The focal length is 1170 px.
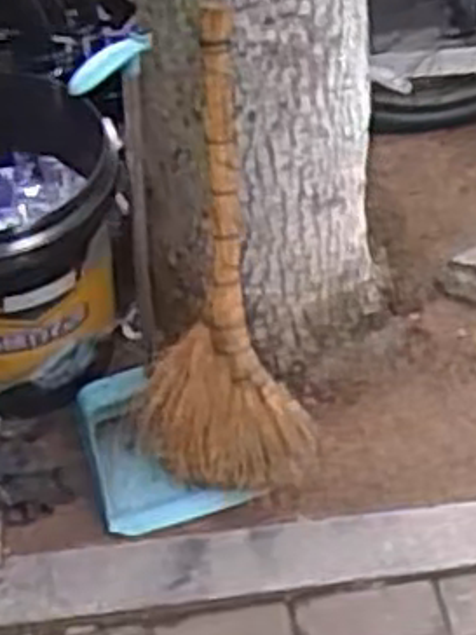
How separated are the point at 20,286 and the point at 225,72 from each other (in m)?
0.408

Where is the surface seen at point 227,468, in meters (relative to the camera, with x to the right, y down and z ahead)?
(-0.015, 0.218, 1.704)

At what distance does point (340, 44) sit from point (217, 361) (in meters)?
0.473

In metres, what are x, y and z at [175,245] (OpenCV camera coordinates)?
(-0.100, -0.115, 1.849)

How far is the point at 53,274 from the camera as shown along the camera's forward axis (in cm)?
163.6

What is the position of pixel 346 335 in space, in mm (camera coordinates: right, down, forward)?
(176, 29, 1916)

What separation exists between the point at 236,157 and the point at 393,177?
743 millimetres

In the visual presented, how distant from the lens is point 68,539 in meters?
1.698

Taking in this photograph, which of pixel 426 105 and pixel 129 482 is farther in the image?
pixel 426 105

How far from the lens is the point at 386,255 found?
2062mm

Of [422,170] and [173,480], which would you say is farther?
[422,170]

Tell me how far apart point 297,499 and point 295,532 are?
5.6 centimetres

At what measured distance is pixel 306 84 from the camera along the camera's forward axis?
4.956 feet

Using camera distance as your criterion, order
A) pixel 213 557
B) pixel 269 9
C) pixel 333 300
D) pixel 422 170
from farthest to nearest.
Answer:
pixel 422 170 > pixel 333 300 > pixel 213 557 > pixel 269 9

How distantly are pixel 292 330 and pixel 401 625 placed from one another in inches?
19.17

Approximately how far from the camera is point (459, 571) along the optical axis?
1.662m

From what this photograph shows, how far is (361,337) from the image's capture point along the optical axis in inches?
76.94

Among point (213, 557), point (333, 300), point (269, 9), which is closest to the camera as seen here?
point (269, 9)

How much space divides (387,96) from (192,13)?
3.126 ft

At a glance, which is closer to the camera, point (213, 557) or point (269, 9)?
point (269, 9)

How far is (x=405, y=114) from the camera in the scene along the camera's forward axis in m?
2.372

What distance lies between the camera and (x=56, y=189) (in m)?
1.803

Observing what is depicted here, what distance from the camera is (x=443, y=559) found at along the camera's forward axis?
5.491ft
